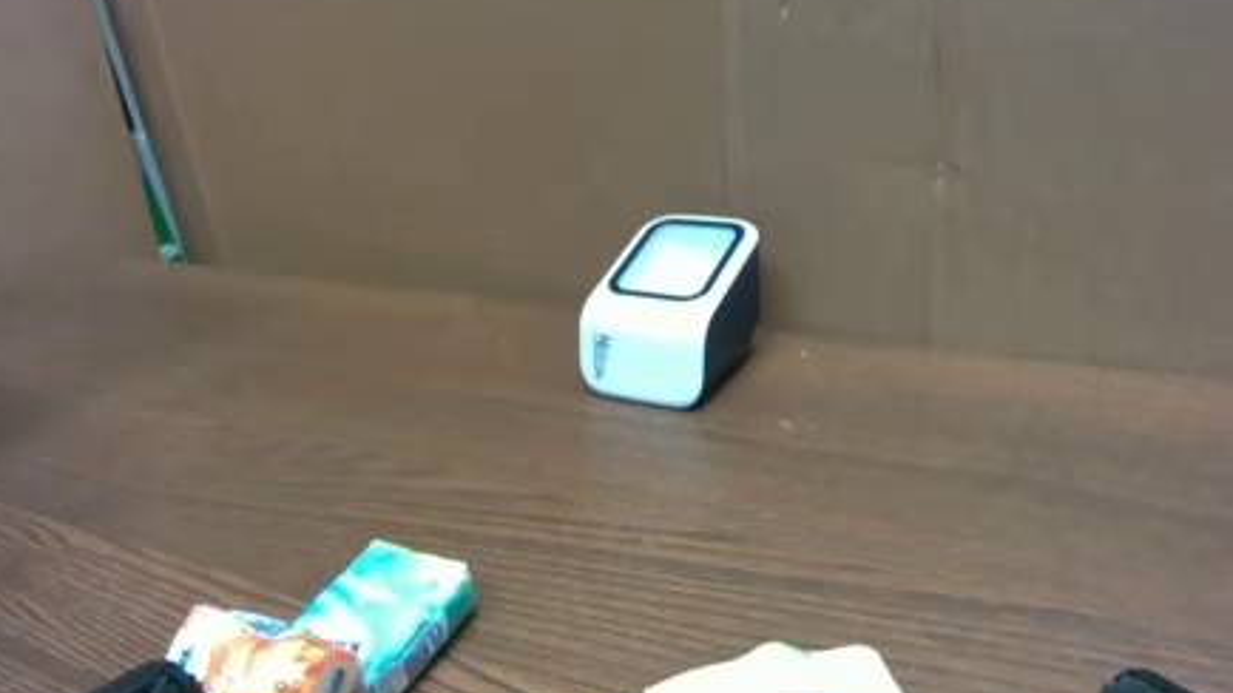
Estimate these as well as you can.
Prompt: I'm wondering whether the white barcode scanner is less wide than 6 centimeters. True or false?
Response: false

